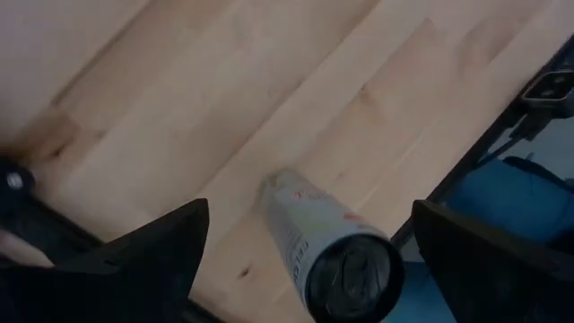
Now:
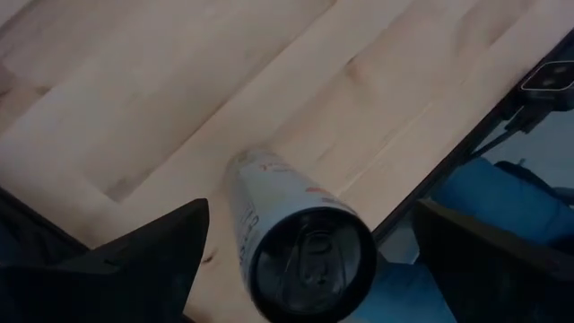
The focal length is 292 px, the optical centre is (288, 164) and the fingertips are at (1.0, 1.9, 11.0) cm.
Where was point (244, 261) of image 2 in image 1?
[299, 279]
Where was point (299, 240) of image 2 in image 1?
[341, 260]
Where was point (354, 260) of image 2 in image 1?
[385, 274]
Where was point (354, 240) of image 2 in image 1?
[385, 259]
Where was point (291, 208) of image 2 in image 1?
[334, 235]
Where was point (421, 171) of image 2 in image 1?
[433, 181]
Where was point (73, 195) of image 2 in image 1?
[129, 221]
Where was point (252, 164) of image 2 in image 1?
[285, 190]
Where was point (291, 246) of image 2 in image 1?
[336, 266]
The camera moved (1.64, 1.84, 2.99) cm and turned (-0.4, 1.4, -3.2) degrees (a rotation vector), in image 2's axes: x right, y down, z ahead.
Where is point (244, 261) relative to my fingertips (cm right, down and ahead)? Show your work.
Match in image 1: (299, 279)
Lens distortion: small
With the camera's turn undone = (299, 279) rotated by (0.4, -1.4, 3.2) degrees = (285, 277)
Shift in x = 285 - 244 = 41 px
Pixels from centre = 285 - 288 = -3 px
Depth = (focal length × move right - pixels from centre × move ahead) / shift = (292 × 1.64 - (-3) × 2.99) / 41 = (478.88 - (-8.97)) / 41 = 487.85 / 41 = 11.9 cm
Right of the camera = (x - centre x) × depth / focal length = (244 - 288) × 11.9 / 292 = -1.8 cm
Down from the camera = (y - centre y) × depth / focal length = (261 - 164) × 11.9 / 292 = 4.0 cm
From the fingertips = (right, down, depth) - fingertips = (-1.8, 4.0, 11.9) - (1.0, 1.9, 11.0) = (-2.8, 2.1, 0.9) cm
Between the fingers? no
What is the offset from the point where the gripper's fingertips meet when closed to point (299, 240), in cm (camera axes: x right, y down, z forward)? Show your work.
Match in image 1: (341, 260)
Lens distortion: small
With the camera's turn undone = (341, 260) rotated by (0.4, -1.4, 3.2) degrees = (328, 260)
Shift in x = 328 - 299 = 29 px
Pixels from centre = 328 - 288 = 40 px
Depth = (focal length × move right - pixels from centre × move ahead) / shift = (292 × 1.64 - 40 × 2.99) / 29 = (478.88 - 119.6) / 29 = 359.28 / 29 = 12.4 cm
Right of the camera = (x - centre x) × depth / focal length = (299 - 288) × 12.4 / 292 = 0.5 cm
Down from the camera = (y - centre y) × depth / focal length = (240 - 164) × 12.4 / 292 = 3.2 cm
From the fingertips = (right, down, depth) - fingertips = (0.5, 3.2, 12.4) - (1.0, 1.9, 11.0) = (-0.5, 1.3, 1.4) cm
Between the fingers? maybe
